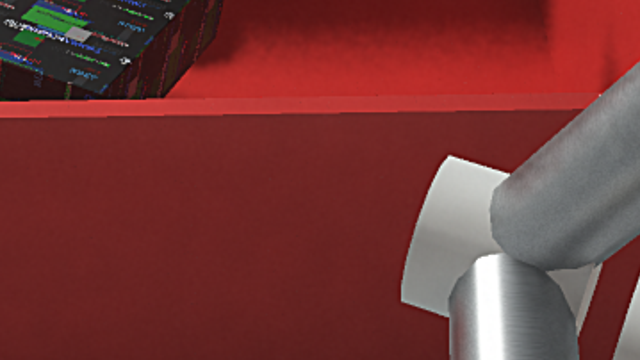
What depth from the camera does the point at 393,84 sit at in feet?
3.742

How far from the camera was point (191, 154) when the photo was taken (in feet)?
2.729

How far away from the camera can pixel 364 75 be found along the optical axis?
1.146 meters

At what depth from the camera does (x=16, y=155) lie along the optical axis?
2.708 ft

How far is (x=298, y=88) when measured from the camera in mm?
1135
